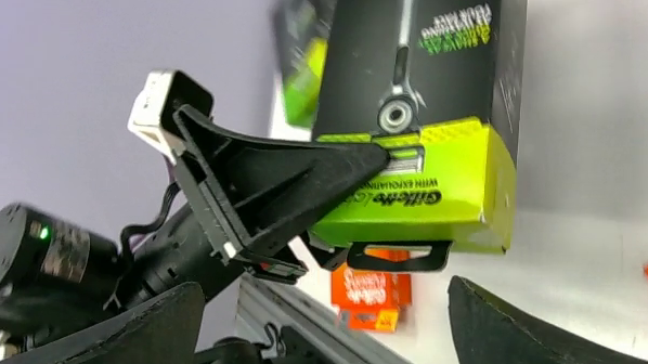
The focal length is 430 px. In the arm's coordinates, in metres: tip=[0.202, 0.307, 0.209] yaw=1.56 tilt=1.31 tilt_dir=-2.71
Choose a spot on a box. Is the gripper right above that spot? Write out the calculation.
Box: pixel (424, 103)
Going straight down, the gripper lands at: (608, 297)
Gap right in the image ~ -0.007 m
Gap up in the image ~ 0.090 m
Image right, in the arm's axes = (cos(yaw), sin(yaw)) = (cos(1.56), sin(1.56)) = (0.011, 1.000)
Image up, in the arm's axes = (-sin(yaw), cos(yaw)) = (-1.000, 0.011)
Move = gap right * image right + gap up * image up = -0.007 * (0.011, 1.000) + 0.090 * (-1.000, 0.011) = (-0.090, -0.006) m
New position = tip + move = (0.202, 0.307) + (-0.090, -0.006) = (0.112, 0.301) m
Distance to move = sqrt((-0.090)**2 + (-0.006)**2) = 0.090 m
Lined up (within 0.02 m)? 0.090 >= 0.02, so no
